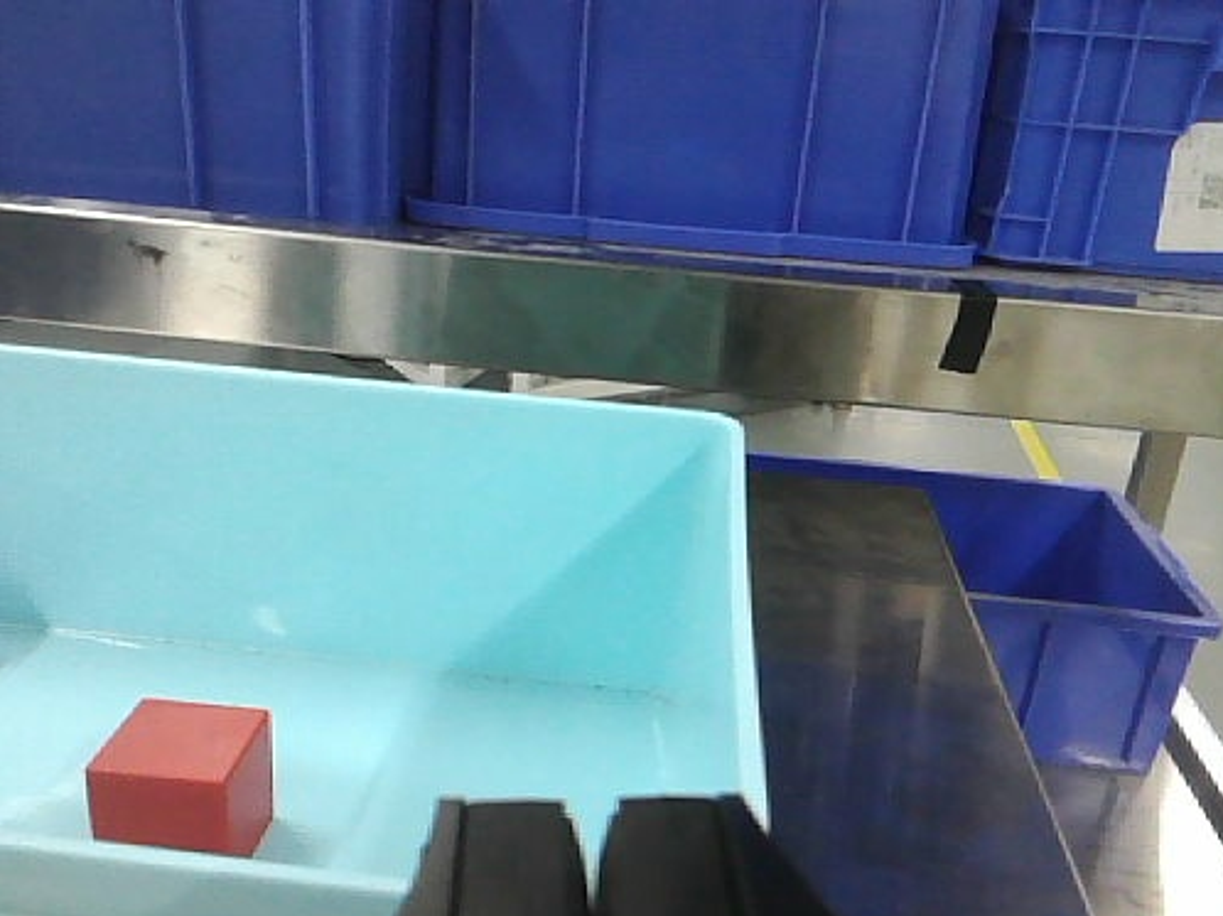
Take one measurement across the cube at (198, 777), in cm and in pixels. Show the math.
True size: about 4.9 cm
Edges: (87, 767), (272, 785)
Apparent size = sqrt((272 - 87)^2 + (785 - 767)^2) = 186 px
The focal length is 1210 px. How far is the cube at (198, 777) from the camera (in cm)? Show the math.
Depth = focal length * true size / apparent size = 1210 * 4.9 / 186 = 31.9 cm
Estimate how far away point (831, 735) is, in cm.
40.3
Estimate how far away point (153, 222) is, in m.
0.60
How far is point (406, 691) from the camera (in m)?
0.40
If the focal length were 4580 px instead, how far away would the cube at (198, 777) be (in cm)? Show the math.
Depth = focal length * true size / apparent size = 4580 * 4.9 / 186 = 120.7 cm
